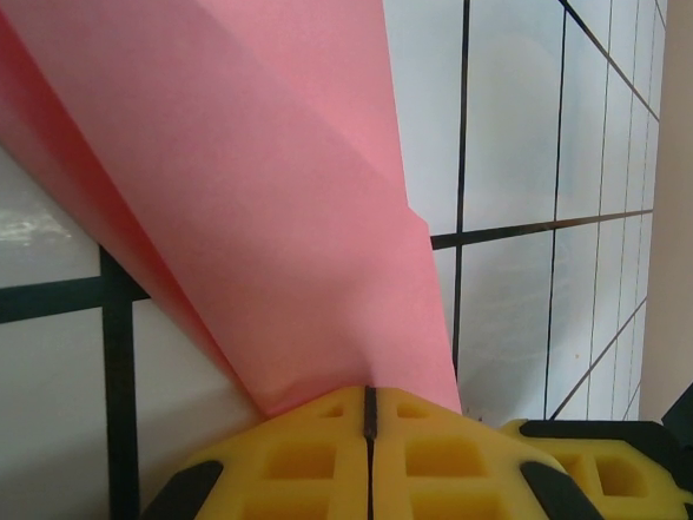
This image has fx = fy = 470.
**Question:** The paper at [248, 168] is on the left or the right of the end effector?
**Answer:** Left

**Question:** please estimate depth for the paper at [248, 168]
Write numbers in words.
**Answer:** Seven centimetres

